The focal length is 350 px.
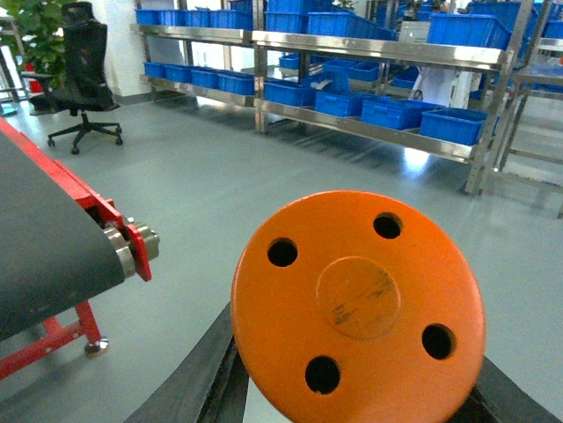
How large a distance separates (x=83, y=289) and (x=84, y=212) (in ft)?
0.45

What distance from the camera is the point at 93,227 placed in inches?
20.76

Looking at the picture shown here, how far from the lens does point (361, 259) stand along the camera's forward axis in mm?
66

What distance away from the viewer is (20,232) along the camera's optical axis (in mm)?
507

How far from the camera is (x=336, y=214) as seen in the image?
0.224 feet

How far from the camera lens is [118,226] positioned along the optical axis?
0.57 meters

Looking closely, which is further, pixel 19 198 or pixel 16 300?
pixel 19 198

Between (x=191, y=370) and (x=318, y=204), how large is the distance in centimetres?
4.1

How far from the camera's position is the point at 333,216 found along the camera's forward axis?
6.8cm

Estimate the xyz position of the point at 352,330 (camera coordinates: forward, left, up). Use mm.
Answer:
(64, -12, -20)

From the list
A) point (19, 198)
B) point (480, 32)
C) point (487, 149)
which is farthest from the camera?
point (487, 149)

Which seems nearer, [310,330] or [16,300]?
[310,330]

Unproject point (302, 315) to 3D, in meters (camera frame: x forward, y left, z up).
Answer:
(0.065, -0.003, -0.018)

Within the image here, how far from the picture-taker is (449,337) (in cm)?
6.5

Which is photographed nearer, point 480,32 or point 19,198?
point 19,198

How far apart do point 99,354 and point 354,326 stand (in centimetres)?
145.4

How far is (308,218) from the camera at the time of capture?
0.07m

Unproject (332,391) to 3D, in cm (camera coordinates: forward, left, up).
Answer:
(6.4, -0.8, -3.1)

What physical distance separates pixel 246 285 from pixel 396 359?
3.0cm

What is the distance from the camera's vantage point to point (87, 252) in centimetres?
49.1

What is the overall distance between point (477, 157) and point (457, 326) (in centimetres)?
252.6

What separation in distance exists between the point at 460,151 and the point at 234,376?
246.3 cm

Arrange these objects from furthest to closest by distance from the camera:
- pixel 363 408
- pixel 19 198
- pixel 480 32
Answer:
1. pixel 480 32
2. pixel 19 198
3. pixel 363 408
